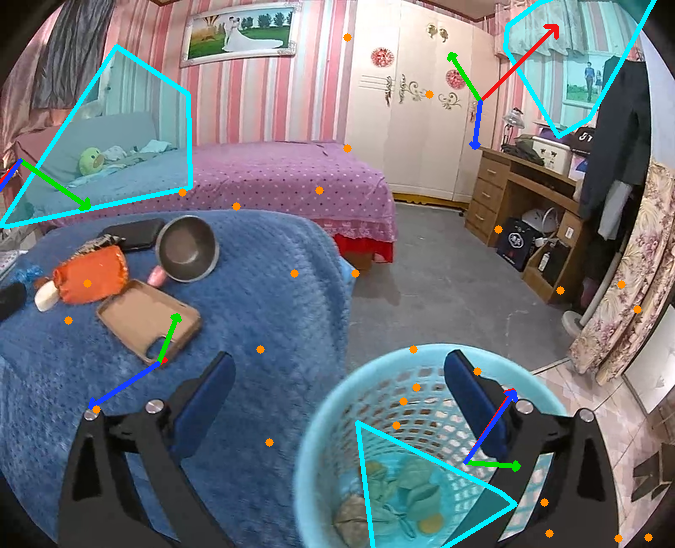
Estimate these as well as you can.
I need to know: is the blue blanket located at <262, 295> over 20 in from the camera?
no
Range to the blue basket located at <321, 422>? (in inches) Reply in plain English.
It's about 6.2 in away.
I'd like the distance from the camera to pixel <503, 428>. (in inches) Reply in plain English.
2.2 in or so.
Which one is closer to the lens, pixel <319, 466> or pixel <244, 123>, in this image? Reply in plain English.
I'd say pixel <319, 466>.
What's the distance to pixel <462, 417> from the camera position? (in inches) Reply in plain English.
I'd say 9.8 in.
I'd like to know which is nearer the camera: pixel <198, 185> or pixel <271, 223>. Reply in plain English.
It's pixel <271, 223>.
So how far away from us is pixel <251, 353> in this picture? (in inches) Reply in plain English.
Its depth is about 8.1 in.
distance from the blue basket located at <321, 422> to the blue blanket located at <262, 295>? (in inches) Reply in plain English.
About 5.9 in, straight-line.
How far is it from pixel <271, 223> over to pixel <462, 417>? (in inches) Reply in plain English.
Around 15.2 in.
